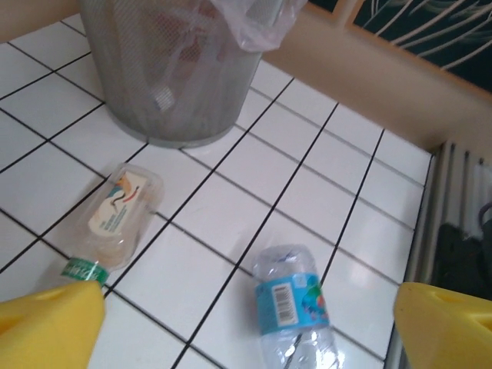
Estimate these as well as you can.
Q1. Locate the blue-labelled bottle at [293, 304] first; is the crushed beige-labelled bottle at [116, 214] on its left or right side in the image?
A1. left

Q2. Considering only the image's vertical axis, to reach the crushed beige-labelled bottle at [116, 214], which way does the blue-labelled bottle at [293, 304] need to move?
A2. up

